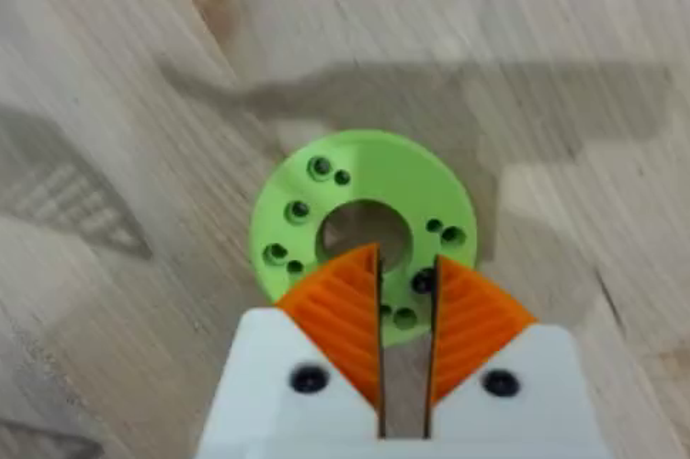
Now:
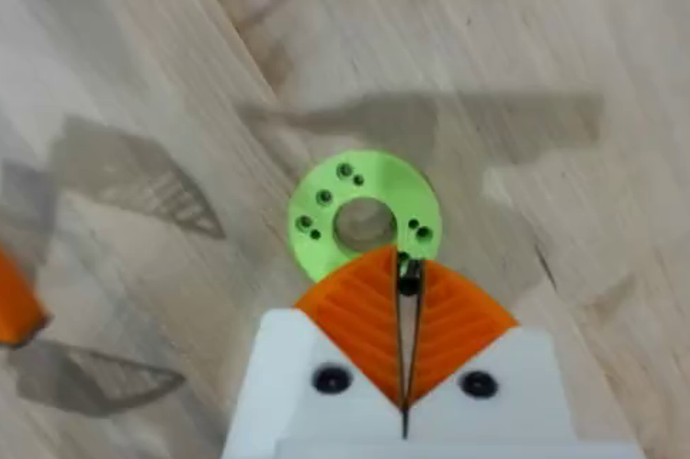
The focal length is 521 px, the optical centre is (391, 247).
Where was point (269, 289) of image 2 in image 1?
[218, 328]
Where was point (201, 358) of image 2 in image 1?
[124, 422]
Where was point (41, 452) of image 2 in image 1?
out of view
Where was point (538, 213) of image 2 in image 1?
[602, 226]
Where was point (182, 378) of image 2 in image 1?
[98, 448]
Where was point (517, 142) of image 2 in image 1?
[576, 123]
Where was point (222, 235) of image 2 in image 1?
[147, 251]
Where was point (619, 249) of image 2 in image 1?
out of view
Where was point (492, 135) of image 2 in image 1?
[541, 112]
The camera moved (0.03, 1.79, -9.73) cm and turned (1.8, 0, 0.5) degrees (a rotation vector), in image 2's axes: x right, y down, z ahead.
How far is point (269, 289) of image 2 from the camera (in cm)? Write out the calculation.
In image 1: (218, 328)
Lens distortion: small
Without the rotation = (218, 328) rotated by (-1.8, 0, -0.5) degrees = (218, 346)
Shift in y = 346 − 289 = 57 px
Pixels from centre = 346 − 247 = 99 px
Depth = (focal length × move down − pixels from centre × move ahead) / shift = (521 × 1.79 − 99 × (-9.73)) / 57 = (932.59 − (-963.27)) / 57 = 1895.86 / 57 = 33.3 cm
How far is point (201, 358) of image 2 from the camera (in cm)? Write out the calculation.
In image 1: (124, 422)
Lens distortion: small
Without the rotation = (124, 422) rotated by (-1.8, 0, -0.5) degrees = (123, 443)
Shift in y = 443 − 358 = 85 px
Pixels from centre = 443 − 247 = 196 px
Depth = (focal length × move down − pixels from centre × move ahead) / shift = (521 × 1.79 − 196 × (-9.73)) / 85 = (932.59 − (-1907.08)) / 85 = 2839.67 / 85 = 33.4 cm
